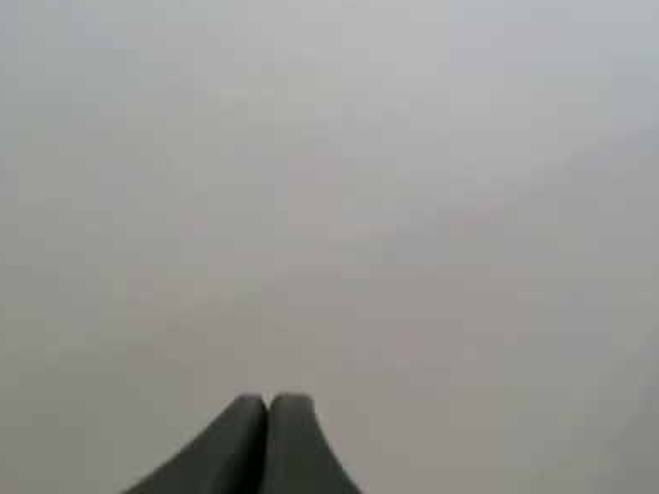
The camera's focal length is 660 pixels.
Range to the spot at pixel (557, 356)? 0.509 m
What is the distance between the camera and the spot at pixel (385, 375)? 0.499 m
Depth estimate for the spot at pixel (407, 137), please. 0.479 m
